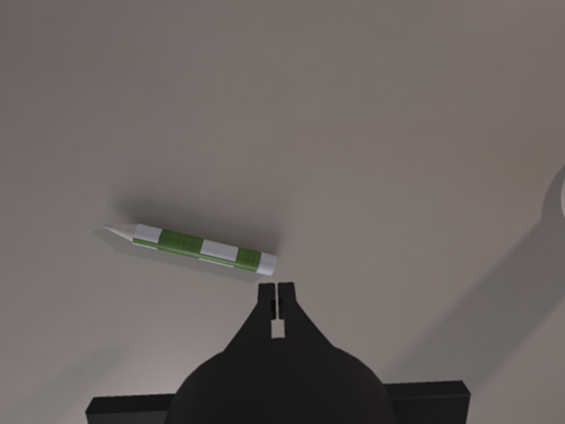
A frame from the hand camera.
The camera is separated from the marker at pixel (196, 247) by 23.9 cm.
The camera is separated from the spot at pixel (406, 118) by 23.6 cm.
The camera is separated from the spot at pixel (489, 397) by 30.7 cm.
